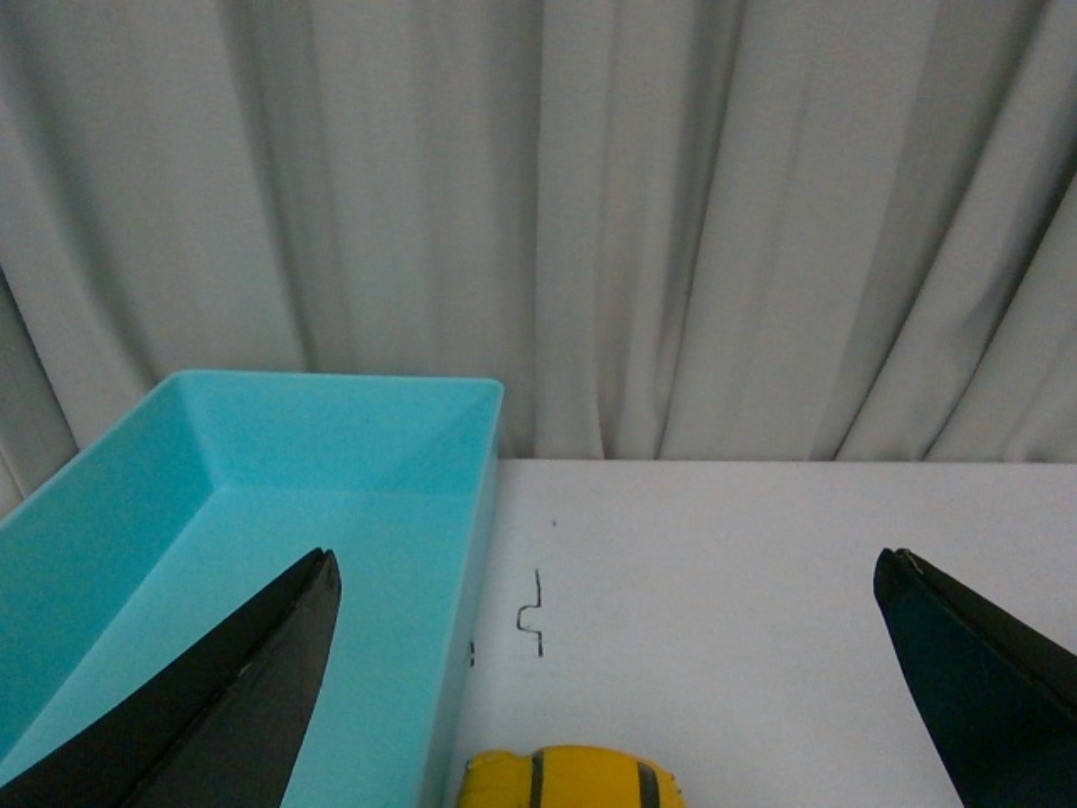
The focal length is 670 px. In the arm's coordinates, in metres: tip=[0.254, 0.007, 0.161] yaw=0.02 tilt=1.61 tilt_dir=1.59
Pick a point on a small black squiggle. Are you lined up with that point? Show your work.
Small black squiggle: pixel (520, 616)
Spot straight below the gripper: below the image
Offset right in the image ≈ -0.014 m
Offset up in the image ≈ 0.241 m
Image right, in the arm's axes = (cos(yaw), sin(yaw)) = (cos(0.02), sin(0.02)) = (1.000, 0.020)
Image up, in the arm's axes = (-sin(yaw), cos(yaw)) = (-0.020, 1.000)
Move = offset right × image right + offset up × image up = -0.014 × (1.000, 0.020) + 0.241 × (-0.020, 1.000) = (-0.019, 0.241) m
Target = tip + move = (0.254, 0.007) + (-0.019, 0.241) = (0.235, 0.248) m
Length of the move = √((-0.019)² + 0.241²) = 0.242 m
Lined up (within 0.02 m)? 0.242 ≥ 0.02, so no
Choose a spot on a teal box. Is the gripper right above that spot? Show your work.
Teal box: pixel (339, 384)
Spot straight below the gripper: below the image
Offset right in the image ≈ -0.148 m
Offset up in the image ≈ 0.357 m
Image right, in the arm's axes = (cos(yaw), sin(yaw)) = (cos(0.02), sin(0.02)) = (1.000, 0.020)
Image up, in the arm's axes = (-sin(yaw), cos(yaw)) = (-0.020, 1.000)
Move = offset right × image right + offset up × image up = -0.148 × (1.000, 0.020) + 0.357 × (-0.020, 1.000) = (-0.155, 0.354) m
Target = tip + move = (0.254, 0.007) + (-0.155, 0.354) = (0.099, 0.361) m
Length of the move = √((-0.155)² + 0.354²) = 0.386 m
Lined up (within 0.02 m)? 0.386 ≥ 0.02, so no
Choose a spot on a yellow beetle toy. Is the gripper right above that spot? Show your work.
Yellow beetle toy: pixel (572, 781)
Spot straight below the gripper: below the image
Offset right in the image ≈ 0.012 m
Offset up in the image ≈ 0.111 m
Image right, in the arm's axes = (cos(yaw), sin(yaw)) = (cos(0.02), sin(0.02)) = (1.000, 0.020)
Image up, in the arm's axes = (-sin(yaw), cos(yaw)) = (-0.020, 1.000)
Move = offset right × image right + offset up × image up = 0.012 × (1.000, 0.020) + 0.111 × (-0.020, 1.000) = (0.010, 0.111) m
Target = tip + move = (0.254, 0.007) + (0.010, 0.111) = (0.264, 0.118) m
Length of the move = √(0.010² + 0.111²) = 0.111 m
Lined up (within 0.02 m)? 0.111 ≥ 0.02, so no
